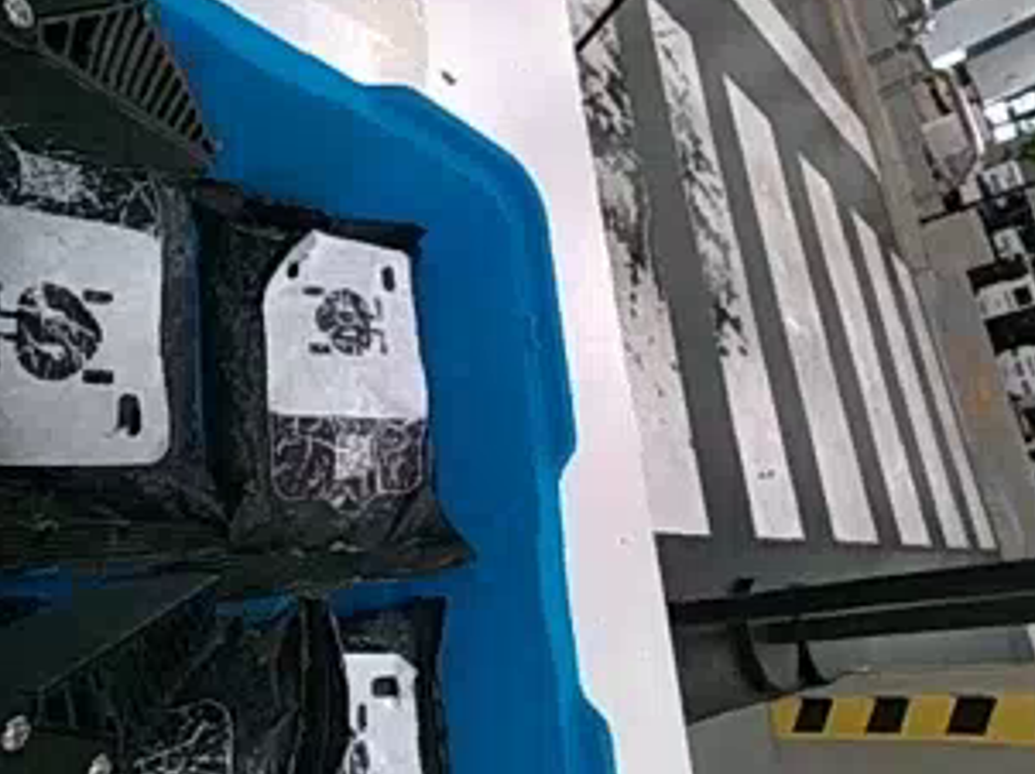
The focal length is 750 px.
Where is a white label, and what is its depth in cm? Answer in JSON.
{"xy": [35, 361], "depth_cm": 17.9}
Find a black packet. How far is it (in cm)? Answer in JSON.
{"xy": [317, 460], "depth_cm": 23.0}
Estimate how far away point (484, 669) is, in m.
0.245
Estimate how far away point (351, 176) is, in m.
0.269
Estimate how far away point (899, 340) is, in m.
4.833
